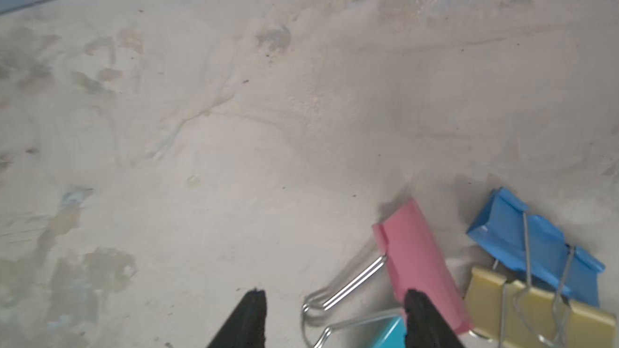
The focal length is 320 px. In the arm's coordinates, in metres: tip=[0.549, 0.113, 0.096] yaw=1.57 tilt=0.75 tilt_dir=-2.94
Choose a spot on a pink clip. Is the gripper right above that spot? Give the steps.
Pink clip: pixel (421, 268)
Going straight down, the gripper lands at: (363, 277)
Error right in the image ≈ 0.028 m
Error up in the image ≈ 0.008 m
Image right, in the arm's axes = (cos(yaw), sin(yaw)) = (cos(1.57), sin(1.57)) = (0.001, 1.000)
Image up, in the arm's axes = (-sin(yaw), cos(yaw)) = (-1.000, 0.001)
Move = error right × image right + error up × image up = 0.028 × (0.001, 1.000) + 0.008 × (-1.000, 0.001) = (-0.008, 0.028) m
Target = tip + move = (0.549, 0.113) + (-0.008, 0.028) = (0.541, 0.141) m
Distance to move = √((-0.008)² + 0.028²) = 0.029 m
Lined up (within 0.02 m)? 0.029 ≥ 0.02, so no
